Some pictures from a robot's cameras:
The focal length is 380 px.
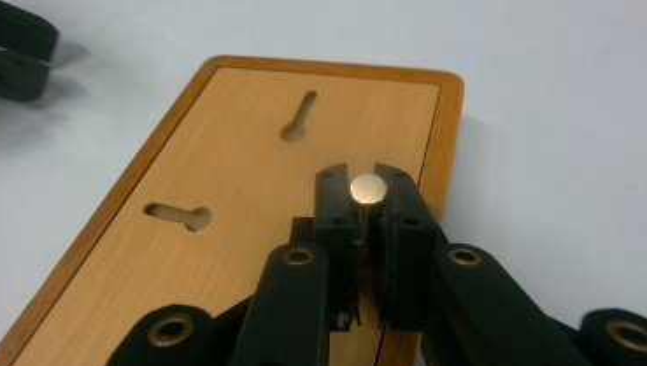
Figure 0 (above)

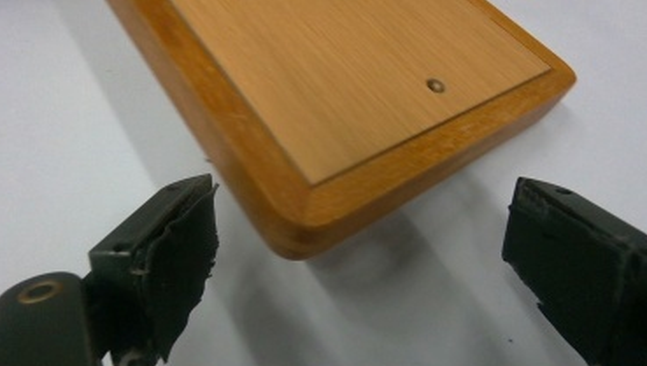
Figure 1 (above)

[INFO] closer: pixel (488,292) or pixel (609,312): pixel (609,312)
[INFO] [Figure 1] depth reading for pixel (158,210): 72 mm
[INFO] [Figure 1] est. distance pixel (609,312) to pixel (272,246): 71 mm
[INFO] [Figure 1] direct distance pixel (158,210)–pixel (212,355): 53 mm
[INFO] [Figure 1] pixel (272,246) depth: 98 mm
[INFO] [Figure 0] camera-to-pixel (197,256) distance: 109 mm
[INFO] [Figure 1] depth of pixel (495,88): 118 mm
